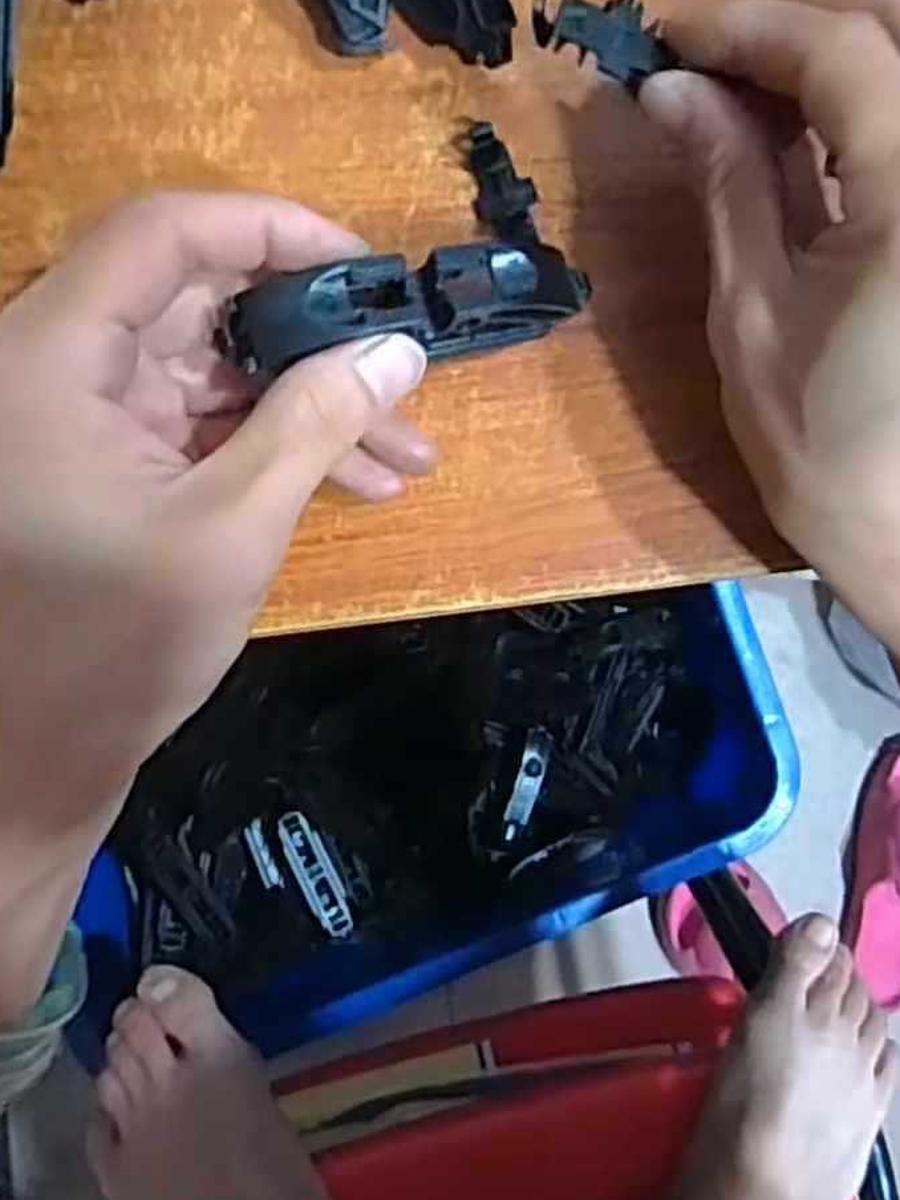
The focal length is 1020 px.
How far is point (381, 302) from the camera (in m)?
0.201
